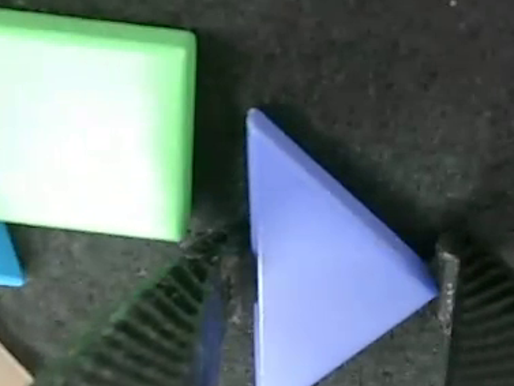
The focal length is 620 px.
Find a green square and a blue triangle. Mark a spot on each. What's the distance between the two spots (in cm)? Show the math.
Green square: pixel (75, 107), depth ≈ 9.4 cm
Blue triangle: pixel (340, 278), depth ≈ 11.1 cm
Offset in the image plane ≈ 5.1 cm
Depth offset = 11.1 - 9.4 = 1.7 cm
Distance = √(offset in the image plane² + depth offset²) = √(5.1² + 1.7²) = 5.4 cm
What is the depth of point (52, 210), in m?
0.105
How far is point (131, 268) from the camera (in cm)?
12.2
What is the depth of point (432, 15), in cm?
9.2
